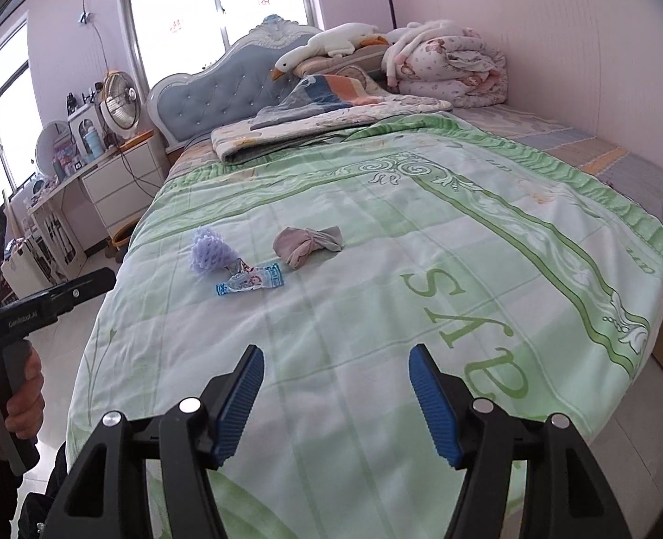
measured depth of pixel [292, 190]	53.2cm.
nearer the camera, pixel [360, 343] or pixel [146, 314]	Pixel [360, 343].
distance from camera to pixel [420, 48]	105.3cm.
